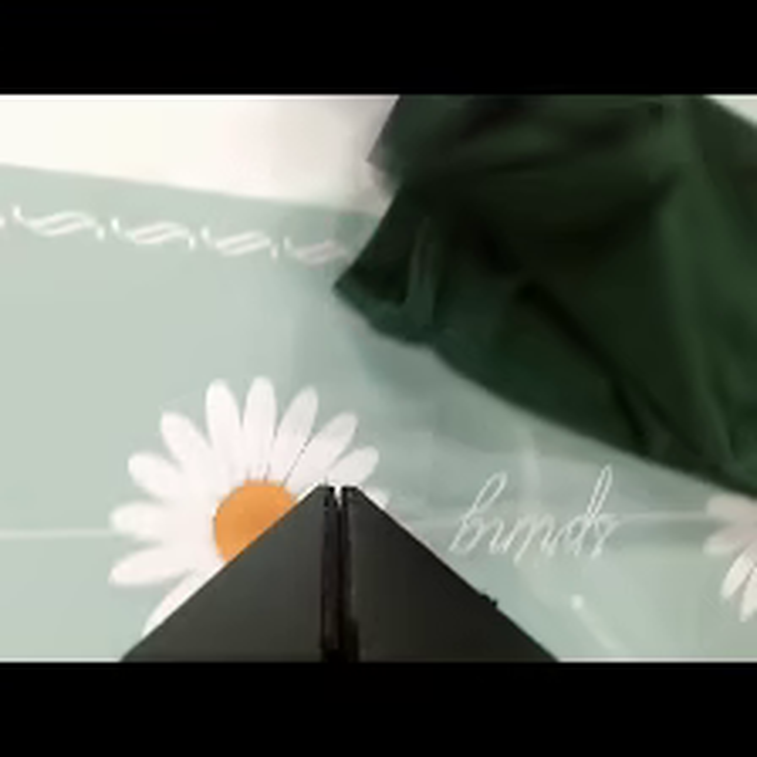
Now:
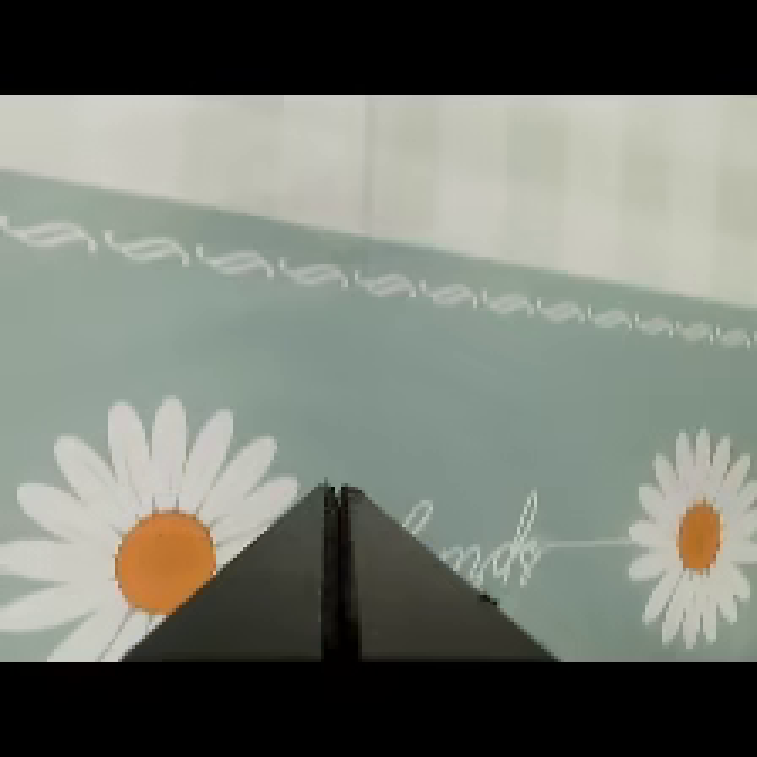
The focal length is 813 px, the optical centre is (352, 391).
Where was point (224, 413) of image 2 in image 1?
[309, 392]
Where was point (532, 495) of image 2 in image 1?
[607, 466]
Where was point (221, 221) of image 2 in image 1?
[305, 214]
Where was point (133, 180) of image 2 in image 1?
[225, 181]
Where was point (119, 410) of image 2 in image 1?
[215, 388]
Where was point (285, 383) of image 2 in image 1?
[365, 363]
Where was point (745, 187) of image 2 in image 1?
out of view
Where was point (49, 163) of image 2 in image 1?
[151, 169]
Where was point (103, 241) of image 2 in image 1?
[200, 238]
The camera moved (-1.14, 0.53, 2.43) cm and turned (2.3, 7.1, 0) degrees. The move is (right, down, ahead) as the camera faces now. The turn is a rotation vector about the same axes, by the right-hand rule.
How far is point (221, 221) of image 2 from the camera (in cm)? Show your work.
In image 1: (305, 214)
Lens distortion: small
Corrected for the turn = (305, 214) rotated by (-2.3, -7.1, 0) degrees = (203, 246)
Disparity in y = 246 - 221 = 25 px
Pixels from centre = 246 - 391 = -145 px
Depth = (focal length * move down - pixels from centre * move ahead) / disparity = (813 * 0.53 - (-145) * 2.43) / 25 = (430.89 - (-352.35)) / 25 = 783.24 / 25 = 31.3 cm
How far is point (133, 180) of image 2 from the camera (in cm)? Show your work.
In image 1: (225, 181)
Lens distortion: small
Corrected for the turn = (225, 181) rotated by (-2.3, -7.1, 0) degrees = (121, 210)
Disparity in y = 210 - 180 = 30 px
Pixels from centre = 210 - 391 = -181 px
Depth = (focal length * move down - pixels from centre * move ahead) / disparity = (813 * 0.53 - (-181) * 2.43) / 30 = (430.89 - (-439.83)) / 30 = 870.72 / 30 = 29.0 cm
